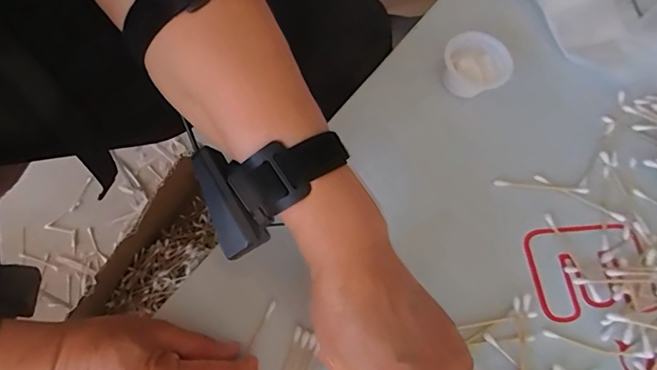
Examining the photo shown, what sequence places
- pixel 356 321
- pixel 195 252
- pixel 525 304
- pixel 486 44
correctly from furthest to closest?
pixel 195 252, pixel 486 44, pixel 525 304, pixel 356 321

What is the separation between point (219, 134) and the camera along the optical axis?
0.863ft

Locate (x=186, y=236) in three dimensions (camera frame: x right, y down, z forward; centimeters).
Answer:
(-23.9, 8.7, 74.1)

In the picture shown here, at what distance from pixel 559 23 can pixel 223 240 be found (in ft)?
1.184

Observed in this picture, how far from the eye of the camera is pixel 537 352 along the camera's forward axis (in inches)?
13.60

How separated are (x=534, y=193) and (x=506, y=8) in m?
0.177

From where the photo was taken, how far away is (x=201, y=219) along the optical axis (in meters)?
0.770

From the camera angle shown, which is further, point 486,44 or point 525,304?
point 486,44

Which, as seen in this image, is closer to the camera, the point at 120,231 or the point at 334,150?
the point at 334,150

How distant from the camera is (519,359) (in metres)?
0.341

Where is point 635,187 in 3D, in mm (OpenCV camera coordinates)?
(238, 4, 414)

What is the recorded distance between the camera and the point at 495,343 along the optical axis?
1.120ft

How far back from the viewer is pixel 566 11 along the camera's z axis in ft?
1.506

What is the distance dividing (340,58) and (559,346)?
0.919 ft

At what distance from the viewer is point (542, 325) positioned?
35.3 cm

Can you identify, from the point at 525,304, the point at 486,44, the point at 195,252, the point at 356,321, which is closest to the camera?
the point at 356,321

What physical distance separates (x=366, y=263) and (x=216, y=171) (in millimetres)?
106

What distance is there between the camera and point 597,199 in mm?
403

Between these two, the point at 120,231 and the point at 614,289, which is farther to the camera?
the point at 120,231

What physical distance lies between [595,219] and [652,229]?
43 mm

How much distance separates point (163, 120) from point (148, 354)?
23.8 cm

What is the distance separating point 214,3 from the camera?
23.6 cm

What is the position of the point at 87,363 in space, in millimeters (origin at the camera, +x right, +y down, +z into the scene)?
(-134, 99, 235)
